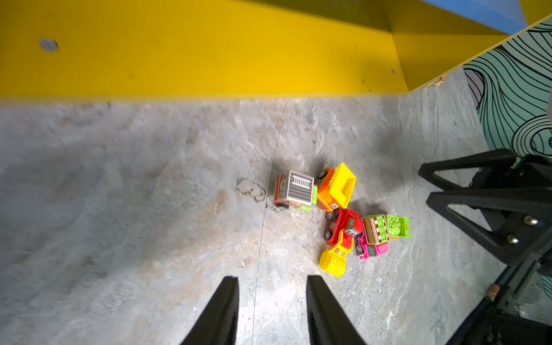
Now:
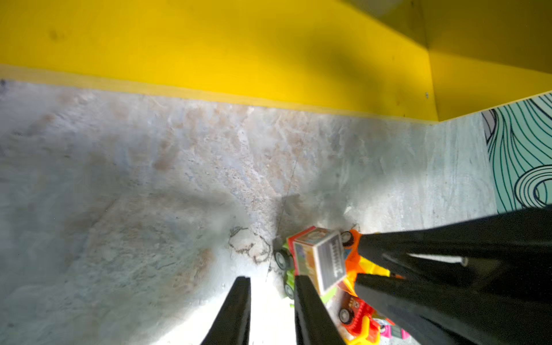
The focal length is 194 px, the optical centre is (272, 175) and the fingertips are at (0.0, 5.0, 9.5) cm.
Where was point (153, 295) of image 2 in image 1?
[194, 216]
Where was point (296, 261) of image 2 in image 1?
[281, 194]
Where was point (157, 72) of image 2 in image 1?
[182, 86]
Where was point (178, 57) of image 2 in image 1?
[192, 76]
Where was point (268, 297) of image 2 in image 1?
[266, 222]
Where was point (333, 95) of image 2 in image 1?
[302, 83]
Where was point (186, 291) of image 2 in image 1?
[213, 215]
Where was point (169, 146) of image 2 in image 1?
[193, 130]
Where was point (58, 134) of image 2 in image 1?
[135, 128]
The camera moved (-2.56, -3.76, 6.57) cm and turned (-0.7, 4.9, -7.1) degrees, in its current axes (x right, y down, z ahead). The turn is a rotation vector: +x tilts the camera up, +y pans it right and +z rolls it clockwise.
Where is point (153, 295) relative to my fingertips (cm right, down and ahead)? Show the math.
Same point in image 1: (194, 216)
Lens distortion: small
Without the rotation = (194, 216) rotated by (0.7, -4.9, 7.1) degrees = (170, 204)
Parallax in y = 204 - 295 = -91 px
Pixels from centre = 204 - 175 = 29 px
Depth = (focal length * move down - pixels from centre * move ahead) / parallax = (194 * (-3.76) - 29 * 6.57) / (-91) = (-729.44 - 190.53) / (-91) = -919.97 / (-91) = 10.1 cm
Right of the camera: about -6.2 cm
Down from the camera: about 5.9 cm
From the fingertips = (right, down, depth) - fingertips = (-6.2, 5.9, 10.1) - (0.0, 5.0, 9.5) = (-6.2, 0.9, 0.6) cm
Between the fingers? no
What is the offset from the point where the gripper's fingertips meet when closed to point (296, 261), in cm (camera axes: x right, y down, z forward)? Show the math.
Same point in image 1: (281, 194)
Lens distortion: small
Without the rotation = (281, 194) rotated by (0.7, -4.9, 7.1) degrees = (262, 192)
Parallax in y = 192 - 261 = -69 px
Pixels from centre = 192 - 175 = 17 px
Depth = (focal length * move down - pixels from centre * move ahead) / parallax = (194 * (-3.76) - 17 * 6.57) / (-69) = (-729.44 - 111.69) / (-69) = -841.13 / (-69) = 12.2 cm
Right of the camera: about 1.5 cm
Down from the camera: about 5.1 cm
From the fingertips = (right, down, depth) - fingertips = (1.5, 5.1, 12.2) - (0.0, 5.0, 9.5) = (1.5, 0.1, 2.7) cm
Between the fingers? no
